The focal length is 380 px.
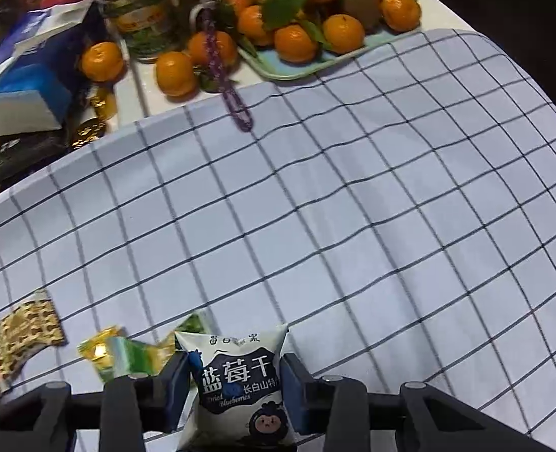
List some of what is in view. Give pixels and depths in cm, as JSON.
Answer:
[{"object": "checked cloth", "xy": [329, 220], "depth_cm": 25.1}]

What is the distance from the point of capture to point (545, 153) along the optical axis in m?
0.26

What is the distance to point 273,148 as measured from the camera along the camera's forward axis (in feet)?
0.93

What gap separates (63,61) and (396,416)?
1.172 ft

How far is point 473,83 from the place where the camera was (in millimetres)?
300

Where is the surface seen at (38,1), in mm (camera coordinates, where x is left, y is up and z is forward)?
(284, 296, 344)

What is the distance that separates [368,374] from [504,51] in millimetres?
347

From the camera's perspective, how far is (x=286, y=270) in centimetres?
24.0

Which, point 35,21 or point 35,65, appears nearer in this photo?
point 35,65

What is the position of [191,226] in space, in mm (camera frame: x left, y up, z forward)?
(61, 0, 261)

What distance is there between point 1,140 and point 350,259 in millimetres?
349

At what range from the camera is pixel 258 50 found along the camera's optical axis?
0.33m

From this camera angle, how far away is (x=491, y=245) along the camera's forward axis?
23.4cm

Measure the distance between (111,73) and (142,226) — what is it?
0.516 ft

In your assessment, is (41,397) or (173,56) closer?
(41,397)

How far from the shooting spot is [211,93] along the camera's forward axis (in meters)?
0.32

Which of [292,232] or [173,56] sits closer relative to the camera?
[292,232]

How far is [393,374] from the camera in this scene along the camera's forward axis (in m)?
0.20
